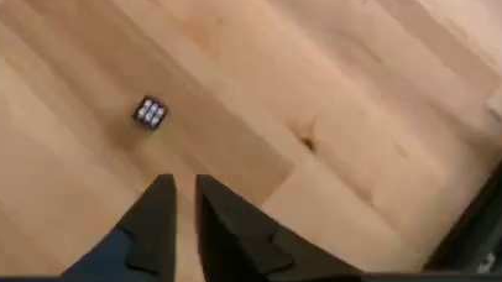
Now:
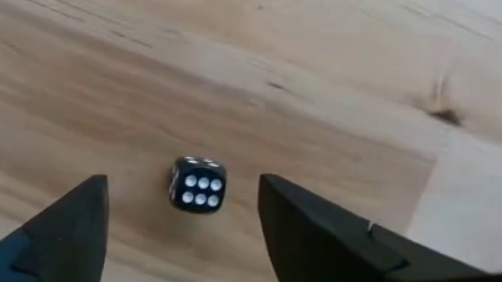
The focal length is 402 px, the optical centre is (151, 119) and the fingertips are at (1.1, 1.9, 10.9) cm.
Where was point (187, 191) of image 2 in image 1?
[143, 108]
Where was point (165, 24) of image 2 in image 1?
[168, 25]
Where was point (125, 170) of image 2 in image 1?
[113, 92]
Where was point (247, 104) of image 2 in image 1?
[196, 85]
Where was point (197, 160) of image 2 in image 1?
[155, 97]
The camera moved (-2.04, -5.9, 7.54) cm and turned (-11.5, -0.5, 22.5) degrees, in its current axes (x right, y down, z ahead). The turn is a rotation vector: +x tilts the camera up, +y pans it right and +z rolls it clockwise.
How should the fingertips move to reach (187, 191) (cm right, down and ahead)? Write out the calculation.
In image 1: (143, 108)
Lens distortion: small
Without the rotation = (143, 108) rotated by (11.5, 0.5, -22.5) degrees = (127, 31)
Parallax in y = 31 - 191 = -160 px
Pixels from centre = 31 - 119 = -88 px
Depth = (focal length * move down - pixels from centre * move ahead) / parallax = (402 * (-5.9) - (-88) * 7.54) / (-160) = (-2371.8 - (-663.52)) / (-160) = -1708.28 / (-160) = 10.7 cm
Right of the camera = (x - centre x) * depth / focal length = (187 - 151) * 10.7 / 402 = 1.0 cm
Down from the camera = (y - centre y) * depth / focal length = (191 - 119) * 10.7 / 402 = 1.9 cm
From the fingertips = (right, down, depth) - fingertips = (1.0, 1.9, 10.7) - (1.1, 1.9, 10.9) = (-0.1, 0.0, -0.2) cm
Between the fingers? yes
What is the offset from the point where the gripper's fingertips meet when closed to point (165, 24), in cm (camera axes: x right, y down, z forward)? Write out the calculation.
In image 1: (168, 25)
Lens distortion: small
Without the rotation = (168, 25) rotated by (11.5, 0.5, -22.5) degrees = (116, -63)
Parallax in y = -63 - 24 = -87 px
Pixels from centre = -63 - 119 = -182 px
Depth = (focal length * move down - pixels from centre * move ahead) / parallax = (402 * (-5.9) - (-182) * 7.54) / (-87) = (-2371.8 - (-1372.28)) / (-87) = -999.52 / (-87) = 11.5 cm
Right of the camera = (x - centre x) * depth / focal length = (165 - 151) * 11.5 / 402 = 0.4 cm
Down from the camera = (y - centre y) * depth / focal length = (24 - 119) * 11.5 / 402 = -2.7 cm
From the fingertips = (right, down, depth) - fingertips = (0.4, -2.7, 11.5) - (1.1, 1.9, 10.9) = (-0.7, -4.6, 0.6) cm
Between the fingers? no
